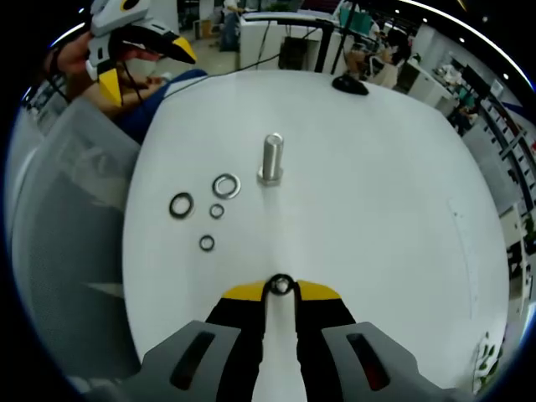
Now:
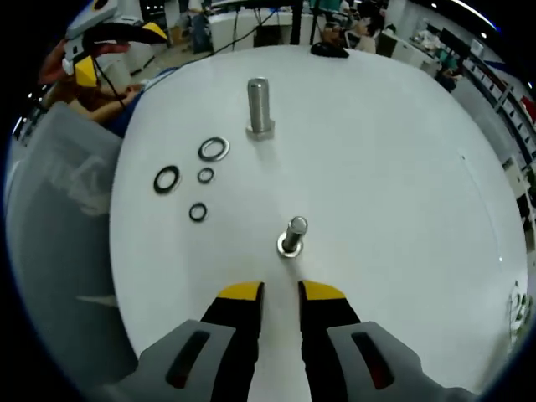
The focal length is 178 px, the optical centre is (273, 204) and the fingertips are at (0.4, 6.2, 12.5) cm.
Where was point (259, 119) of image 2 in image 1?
[269, 170]
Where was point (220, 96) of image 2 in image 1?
[238, 127]
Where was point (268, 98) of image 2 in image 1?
[281, 153]
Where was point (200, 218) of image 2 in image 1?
[209, 248]
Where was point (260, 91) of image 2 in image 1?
[275, 149]
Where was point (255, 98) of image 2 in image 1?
[269, 153]
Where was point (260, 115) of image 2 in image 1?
[271, 167]
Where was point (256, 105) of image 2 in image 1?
[269, 159]
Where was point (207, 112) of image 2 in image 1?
[223, 143]
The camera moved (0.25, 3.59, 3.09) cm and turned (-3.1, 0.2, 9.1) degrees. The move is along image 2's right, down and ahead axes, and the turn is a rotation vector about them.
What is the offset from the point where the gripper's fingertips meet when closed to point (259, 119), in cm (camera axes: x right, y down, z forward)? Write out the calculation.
Match in image 1: (269, 170)
Lens distortion: too large to triangulate
Estimated depth ≈ 16.1 cm
Right of the camera ≈ -1.5 cm
Down from the camera ≈ -8.4 cm
Offset = (right, down, depth) - fingertips = (-1.5, -8.4, 16.1) - (0.4, 6.2, 12.5) = (-1.9, -14.6, 3.6) cm
Between the fingers? no
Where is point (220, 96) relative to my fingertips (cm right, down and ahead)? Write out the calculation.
Match in image 1: (238, 127)
Lens distortion: too large to triangulate
Estimated depth ≈ 22.4 cm
Right of the camera ≈ -8.0 cm
Down from the camera ≈ -16.3 cm
Offset = (right, down, depth) - fingertips = (-8.0, -16.3, 22.4) - (0.4, 6.2, 12.5) = (-8.4, -22.5, 9.9) cm
Between the fingers? no
